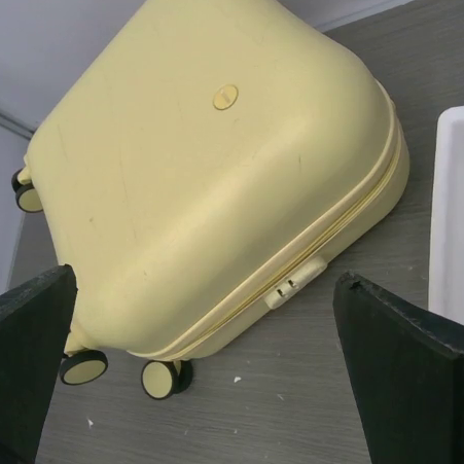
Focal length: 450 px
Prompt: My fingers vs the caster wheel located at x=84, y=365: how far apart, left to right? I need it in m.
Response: 0.135 meters to the left to line up with the caster wheel located at x=84, y=365.

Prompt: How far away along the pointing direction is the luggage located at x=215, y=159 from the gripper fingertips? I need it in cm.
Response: It's 22.0 centimeters.

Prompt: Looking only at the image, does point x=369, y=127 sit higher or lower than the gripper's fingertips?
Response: In the image, point x=369, y=127 appears higher than the gripper's fingertips.

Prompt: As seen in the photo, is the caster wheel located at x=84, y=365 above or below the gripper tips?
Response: In the photo, the caster wheel located at x=84, y=365 is below the gripper tips.

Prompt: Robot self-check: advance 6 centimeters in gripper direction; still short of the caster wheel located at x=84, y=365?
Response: Yep

